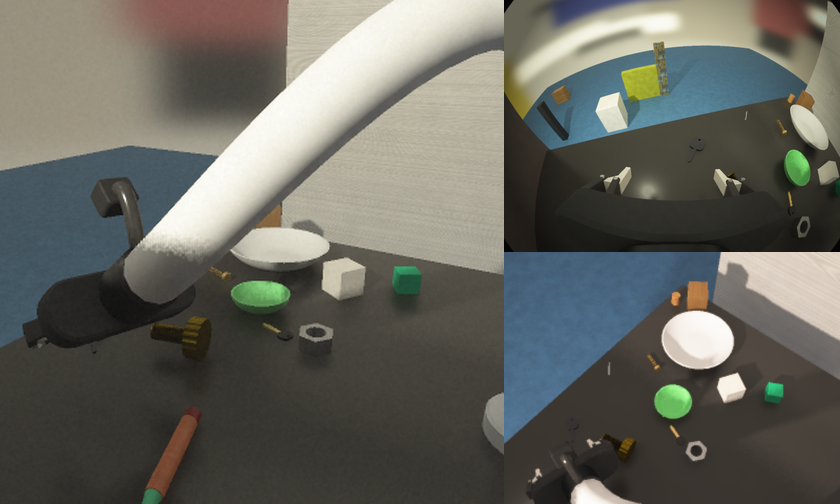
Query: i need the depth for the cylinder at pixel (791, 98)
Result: 11.7 in.
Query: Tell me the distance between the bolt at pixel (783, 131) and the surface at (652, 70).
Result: 58.0 in.
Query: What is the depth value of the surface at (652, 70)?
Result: 56.0 in.
